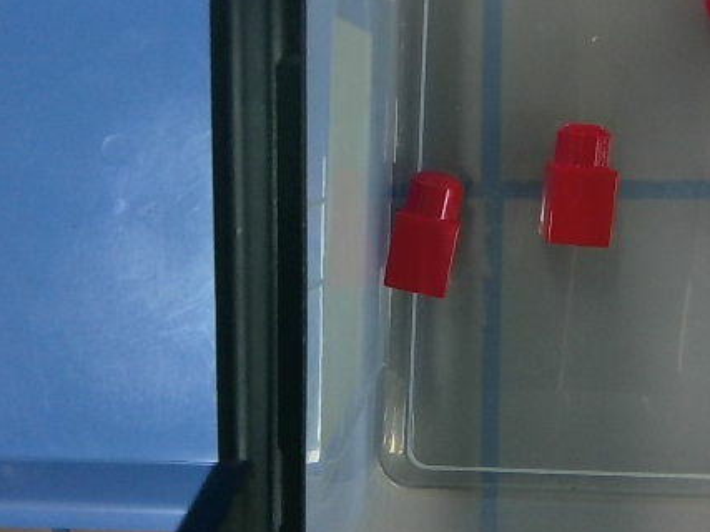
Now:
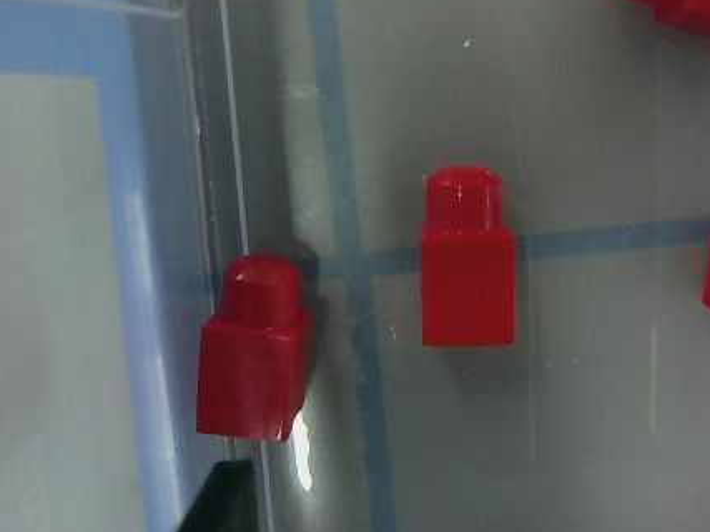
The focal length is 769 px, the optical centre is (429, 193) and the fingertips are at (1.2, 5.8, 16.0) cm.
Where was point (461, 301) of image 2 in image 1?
[575, 213]
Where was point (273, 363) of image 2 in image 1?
[442, 242]
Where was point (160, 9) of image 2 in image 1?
out of view
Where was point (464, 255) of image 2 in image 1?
[581, 182]
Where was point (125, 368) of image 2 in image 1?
[353, 234]
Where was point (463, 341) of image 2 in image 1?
[575, 241]
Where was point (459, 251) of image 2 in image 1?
[577, 179]
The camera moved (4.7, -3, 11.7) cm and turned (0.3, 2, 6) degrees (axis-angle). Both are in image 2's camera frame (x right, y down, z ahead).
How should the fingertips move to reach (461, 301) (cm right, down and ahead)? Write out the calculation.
Match in image 1: (575, 213)
Lens distortion: small
Without the rotation = (575, 213) rotated by (-0.3, -2, -6) degrees = (549, 203)
Parallax in y = 203 − 301 = -98 px
Pixels from centre = 203 − 193 = 10 px
Depth = (focal length × move down − pixels from centre × move ahead) ÷ parallax = (769 × (-3) − 10 × 11.7) ÷ (-98) = (-2307 − 117) ÷ (-98) = -2424 ÷ (-98) = 24.7 cm
Right of the camera = (x − centre x) × depth ÷ focal length = (461 − 429) × 24.7 ÷ 769 = 1.0 cm
Down from the camera = (y − centre y) × depth ÷ focal length = (301 − 193) × 24.7 ÷ 769 = 3.5 cm
From the fingertips = (right, down, depth) − fingertips = (1.0, 3.5, 24.7) − (1.2, 5.8, 16.0) = (-0.2, -2.3, 8.7) cm
Would closing now pinch that exact spot? no
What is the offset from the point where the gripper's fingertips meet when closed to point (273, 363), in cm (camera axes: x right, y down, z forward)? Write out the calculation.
Match in image 1: (442, 242)
Lens distortion: small
Without the rotation = (442, 242) rotated by (-0.3, -2, -6) degrees = (420, 246)
Parallax in x = 420 − 273 = 147 px
Pixels from centre = 420 − 429 = -9 px
Depth = (focal length × move right − pixels from centre × move ahead) ÷ parallax = (769 × 4.7 − (-9) × 11.7) ÷ 147 = (3614.3 − (-105.3)) ÷ 147 = 3719.6 ÷ 147 = 25.3 cm
Right of the camera = (x − centre x) × depth ÷ focal length = (273 − 429) × 25.3 ÷ 769 = -5.1 cm
Down from the camera = (y − centre y) × depth ÷ focal length = (363 − 193) × 25.3 ÷ 769 = 5.6 cm
From the fingertips = (right, down, depth) − fingertips = (-5.1, 5.6, 25.3) − (1.2, 5.8, 16.0) = (-6.3, -0.2, 9.3) cm
Would closing now pinch that exact spot? no
